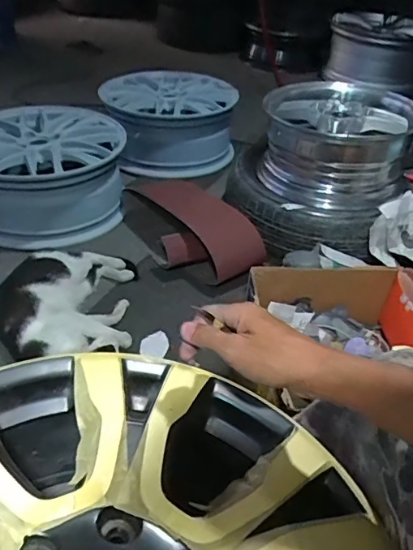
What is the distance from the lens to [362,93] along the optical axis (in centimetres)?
146.8

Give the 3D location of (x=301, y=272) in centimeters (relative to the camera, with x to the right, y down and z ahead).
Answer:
(20.0, -0.4, 105.3)

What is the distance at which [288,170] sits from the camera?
1.345m

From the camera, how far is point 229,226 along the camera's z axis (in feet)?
4.347

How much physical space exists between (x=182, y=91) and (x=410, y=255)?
1.016m

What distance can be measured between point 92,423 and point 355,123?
1.097 meters

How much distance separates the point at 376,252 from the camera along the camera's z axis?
4.187ft

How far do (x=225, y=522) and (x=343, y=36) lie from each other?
2716 mm

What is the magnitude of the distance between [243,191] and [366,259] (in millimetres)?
370

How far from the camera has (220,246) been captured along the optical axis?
135.8cm

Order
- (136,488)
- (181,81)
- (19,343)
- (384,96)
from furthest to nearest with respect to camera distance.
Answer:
(181,81)
(384,96)
(19,343)
(136,488)

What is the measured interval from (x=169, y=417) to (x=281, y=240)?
893mm

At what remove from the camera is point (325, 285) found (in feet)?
3.549

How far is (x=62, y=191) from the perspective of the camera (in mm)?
1324

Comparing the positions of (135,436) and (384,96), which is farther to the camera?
(384,96)

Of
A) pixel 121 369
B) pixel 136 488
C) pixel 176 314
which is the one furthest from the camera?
pixel 176 314

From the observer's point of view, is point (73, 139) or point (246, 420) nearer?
point (246, 420)

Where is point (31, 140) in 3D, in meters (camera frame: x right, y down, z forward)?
(-0.487, -0.372, 1.405)

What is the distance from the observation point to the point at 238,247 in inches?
53.08

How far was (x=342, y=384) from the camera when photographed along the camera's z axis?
39.0 centimetres

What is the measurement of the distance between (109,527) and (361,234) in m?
1.006

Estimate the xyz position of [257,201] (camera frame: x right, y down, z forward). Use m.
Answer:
(0.133, -0.190, 1.311)
